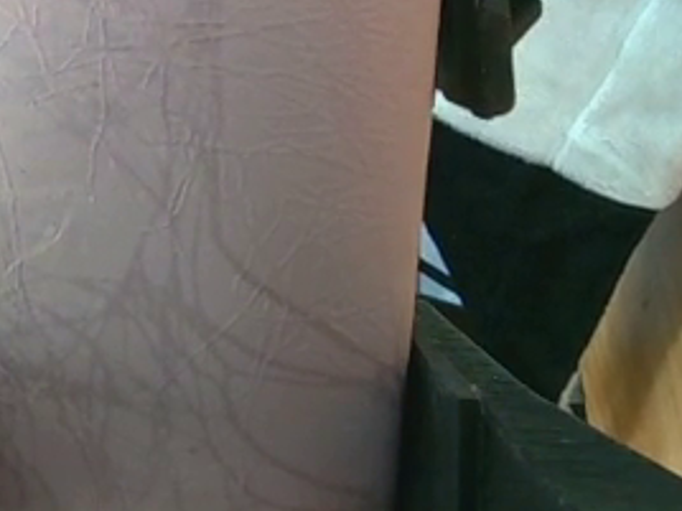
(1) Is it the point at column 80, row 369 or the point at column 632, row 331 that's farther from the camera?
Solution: the point at column 632, row 331
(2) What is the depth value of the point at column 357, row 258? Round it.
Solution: ~12 centimeters
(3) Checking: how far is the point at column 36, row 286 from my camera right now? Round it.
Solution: ~11 centimeters
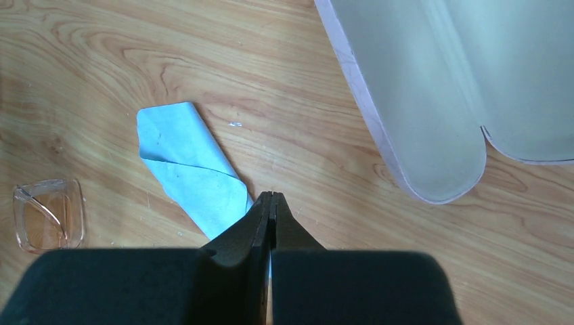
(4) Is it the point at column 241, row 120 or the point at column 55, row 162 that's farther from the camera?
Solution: the point at column 55, row 162
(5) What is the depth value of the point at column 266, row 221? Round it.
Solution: ~10 centimeters
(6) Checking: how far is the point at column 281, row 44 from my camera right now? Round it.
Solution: ~19 centimeters
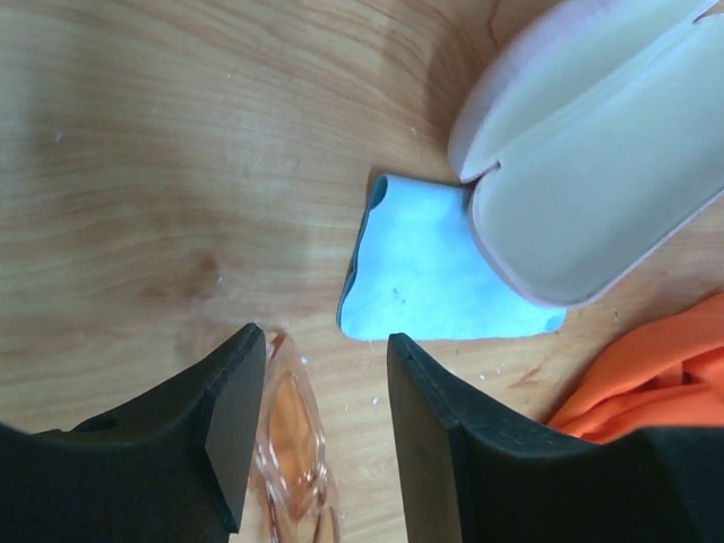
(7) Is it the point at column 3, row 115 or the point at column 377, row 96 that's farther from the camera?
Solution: the point at column 377, row 96
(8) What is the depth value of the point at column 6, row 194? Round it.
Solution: ~12 centimeters
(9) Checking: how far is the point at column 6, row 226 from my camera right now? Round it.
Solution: ~12 centimeters
